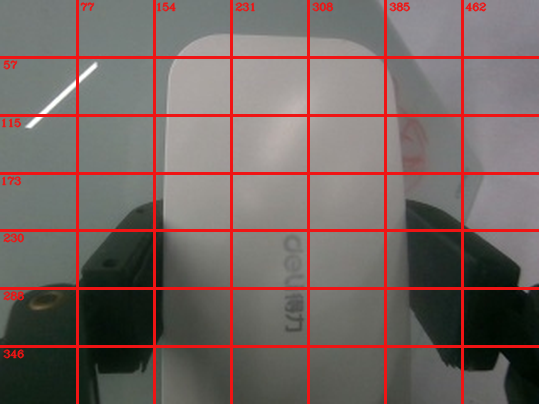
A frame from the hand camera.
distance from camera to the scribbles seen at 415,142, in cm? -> 18.7
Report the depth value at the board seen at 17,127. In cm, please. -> 9.6
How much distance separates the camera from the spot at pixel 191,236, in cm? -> 8.0
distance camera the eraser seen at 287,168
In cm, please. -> 8.6
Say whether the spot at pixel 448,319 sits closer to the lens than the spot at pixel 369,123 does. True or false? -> True
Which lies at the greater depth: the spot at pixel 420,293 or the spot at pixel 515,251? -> spot at pixel 515,251
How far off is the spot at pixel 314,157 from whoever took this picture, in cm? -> 8.8
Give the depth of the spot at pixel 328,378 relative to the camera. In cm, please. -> 7.7
